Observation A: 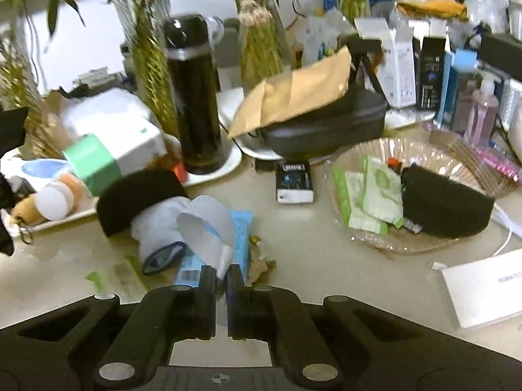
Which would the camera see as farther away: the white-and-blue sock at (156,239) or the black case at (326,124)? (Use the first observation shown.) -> The black case.
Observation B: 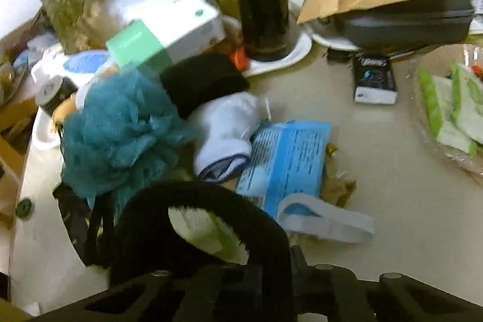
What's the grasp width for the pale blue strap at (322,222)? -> 28 millimetres.
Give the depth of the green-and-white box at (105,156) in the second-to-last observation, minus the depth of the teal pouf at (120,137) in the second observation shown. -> 226 millimetres.
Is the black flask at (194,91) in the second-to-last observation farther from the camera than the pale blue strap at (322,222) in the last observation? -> Yes.
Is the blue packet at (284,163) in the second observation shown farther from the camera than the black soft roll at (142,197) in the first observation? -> No.
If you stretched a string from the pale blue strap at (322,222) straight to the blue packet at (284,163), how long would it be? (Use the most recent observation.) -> 67 millimetres.
